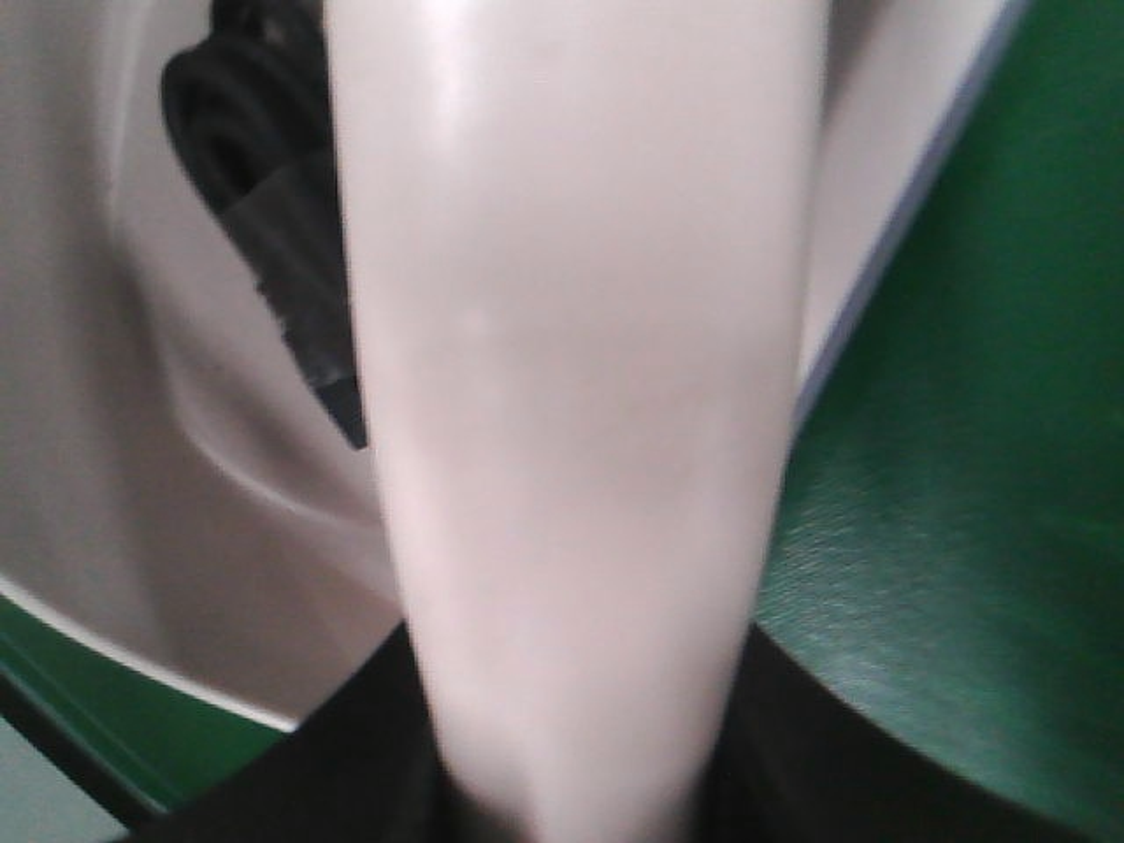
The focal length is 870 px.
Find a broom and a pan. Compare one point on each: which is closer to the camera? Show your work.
Broom: pixel (580, 404), depth ~ 7.5 cm
Pan: pixel (106, 352), depth ~ 17.4 cm
Comparison: 7.5 < 17.4
Closer to the camera: broom
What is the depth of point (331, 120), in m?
0.171
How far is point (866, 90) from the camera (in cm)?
16.3
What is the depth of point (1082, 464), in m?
0.173
